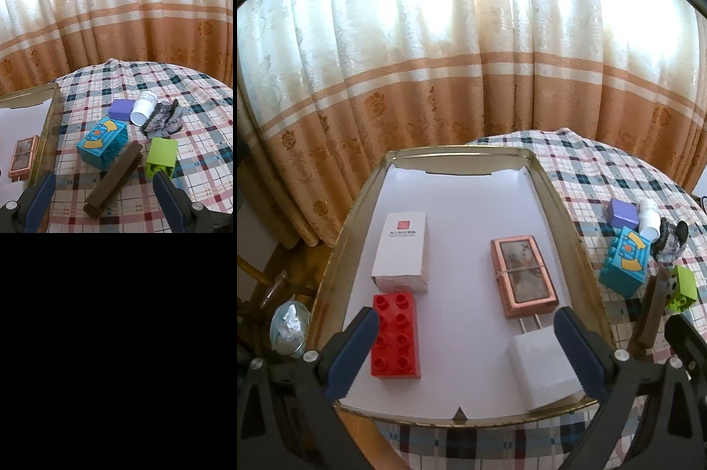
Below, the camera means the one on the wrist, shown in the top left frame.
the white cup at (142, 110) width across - 32 mm
